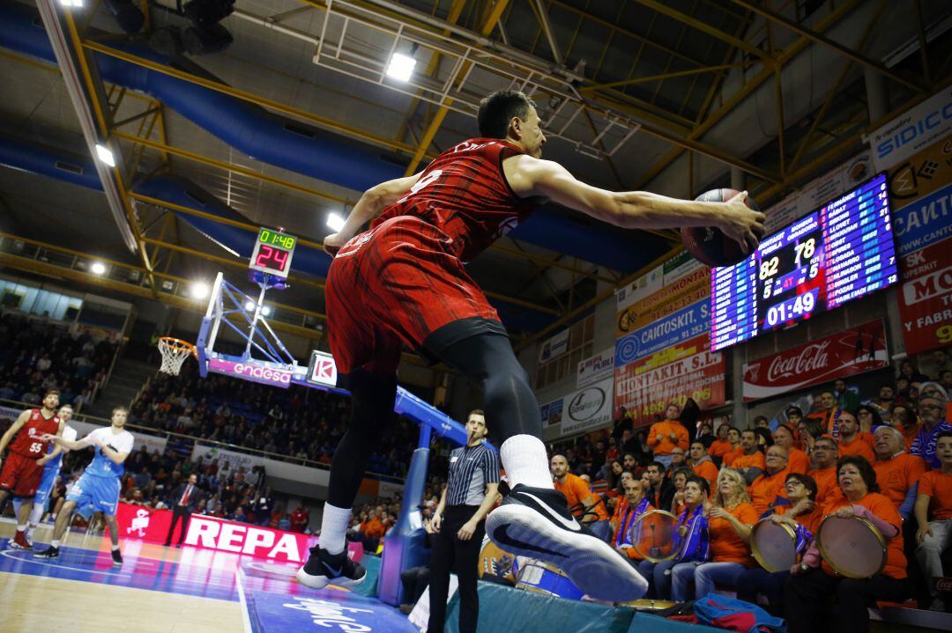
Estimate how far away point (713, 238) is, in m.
2.148
